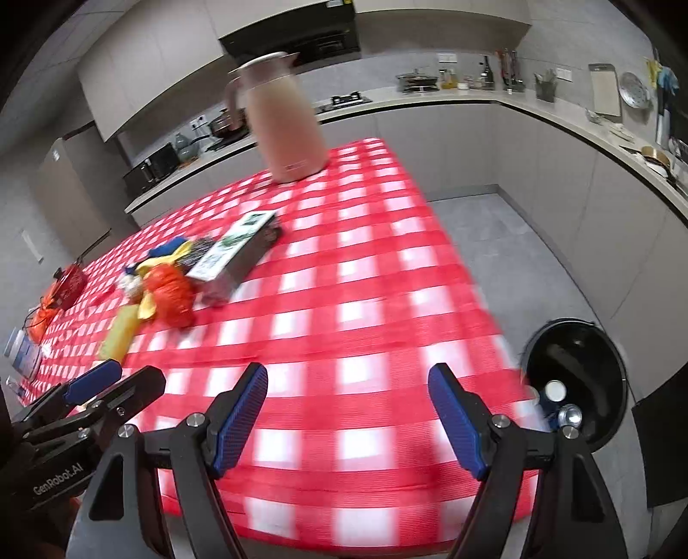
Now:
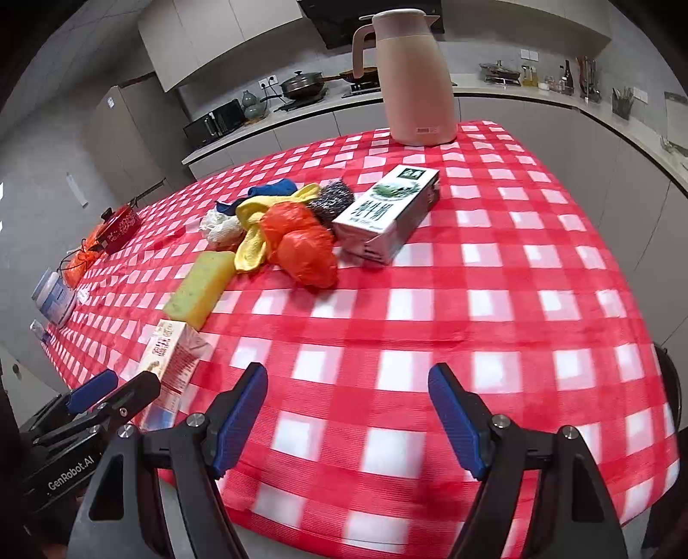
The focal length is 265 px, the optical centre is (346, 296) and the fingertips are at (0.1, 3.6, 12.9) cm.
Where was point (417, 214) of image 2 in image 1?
[255, 254]
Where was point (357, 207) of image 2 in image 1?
[205, 259]
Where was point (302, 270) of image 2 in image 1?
[164, 316]
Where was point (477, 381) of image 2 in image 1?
[269, 388]
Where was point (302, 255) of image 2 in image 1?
[162, 305]
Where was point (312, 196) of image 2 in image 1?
[185, 253]
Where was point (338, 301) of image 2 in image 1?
[194, 335]
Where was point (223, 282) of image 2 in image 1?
[132, 329]
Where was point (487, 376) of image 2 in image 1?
[275, 383]
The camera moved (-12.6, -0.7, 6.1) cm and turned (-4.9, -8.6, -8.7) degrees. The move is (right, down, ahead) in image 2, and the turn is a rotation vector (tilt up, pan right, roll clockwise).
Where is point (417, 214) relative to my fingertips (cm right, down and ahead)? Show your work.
Same point in image 1: (255, 254)
Lens distortion: too large to triangulate
Depth ~ 24.8 cm
Right of the camera ~ 7.1 cm
Down from the camera ~ -8.1 cm
From the fingertips = (right, down, depth) - fingertips = (7.1, -8.1, 24.8) - (0.1, 3.6, 12.9) = (7.0, -11.7, 11.9) cm
Between the fingers? no
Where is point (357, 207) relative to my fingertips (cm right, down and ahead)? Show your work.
Same point in image 1: (205, 259)
Lens distortion: too large to triangulate
Depth ~ 24.0 cm
Right of the camera ~ 1.0 cm
Down from the camera ~ -8.4 cm
From the fingertips = (right, down, depth) - fingertips = (1.0, -8.4, 24.0) - (0.1, 3.6, 12.9) = (0.9, -12.0, 11.1) cm
Between the fingers? no
